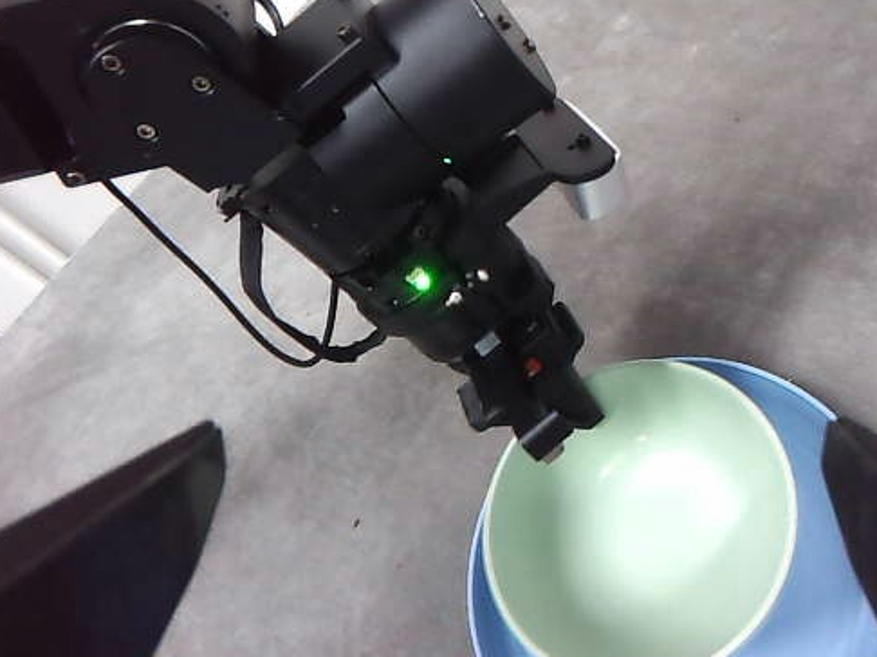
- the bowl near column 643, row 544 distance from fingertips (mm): 294
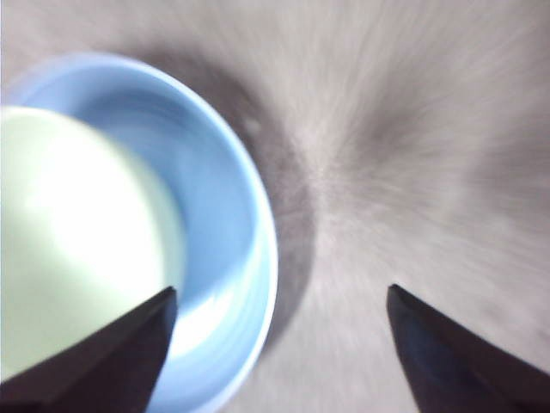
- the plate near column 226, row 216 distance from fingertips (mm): 79
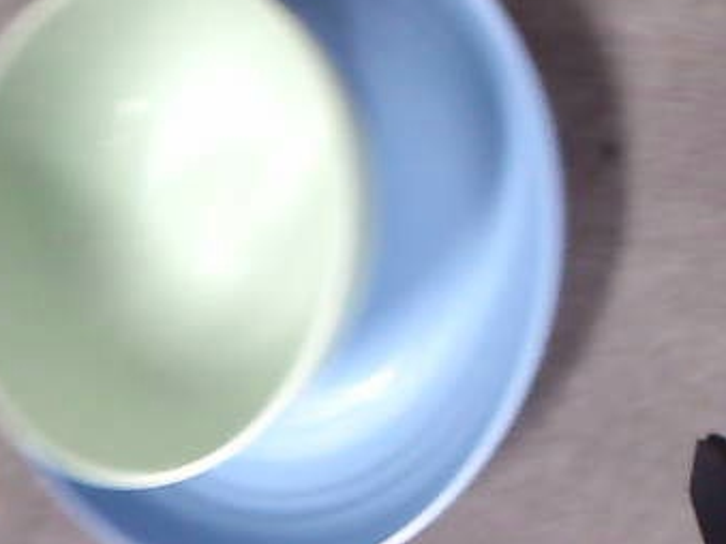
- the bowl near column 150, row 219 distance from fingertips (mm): 202
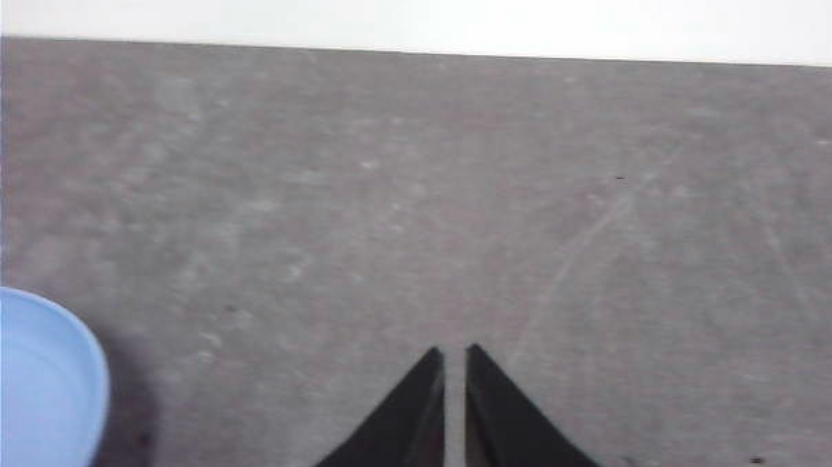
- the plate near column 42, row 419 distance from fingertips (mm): 223
